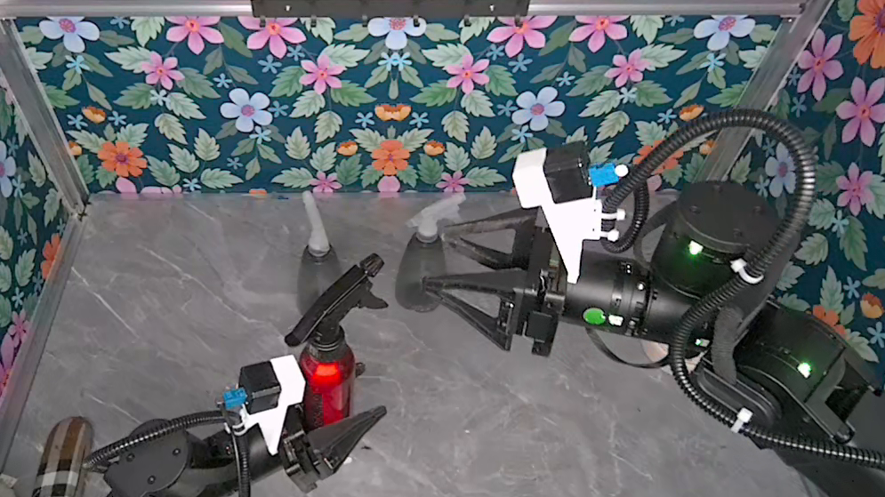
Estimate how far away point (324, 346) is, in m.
0.508
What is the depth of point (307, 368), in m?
0.535
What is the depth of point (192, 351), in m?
1.032
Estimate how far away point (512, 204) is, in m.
1.227
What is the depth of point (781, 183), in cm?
104.7
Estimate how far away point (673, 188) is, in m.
1.262
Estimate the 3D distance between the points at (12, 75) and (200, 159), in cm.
32.7
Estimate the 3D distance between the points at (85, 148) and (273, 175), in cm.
34.3
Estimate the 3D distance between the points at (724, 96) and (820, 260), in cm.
31.4
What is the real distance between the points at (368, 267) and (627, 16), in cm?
74.2
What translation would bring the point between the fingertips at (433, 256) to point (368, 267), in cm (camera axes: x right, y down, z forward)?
-5.2, 0.8, -2.2
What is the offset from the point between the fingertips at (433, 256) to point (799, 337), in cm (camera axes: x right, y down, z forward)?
22.6, 5.3, -9.5
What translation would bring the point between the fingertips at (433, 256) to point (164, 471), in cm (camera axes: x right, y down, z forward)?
-21.0, 16.7, -1.2
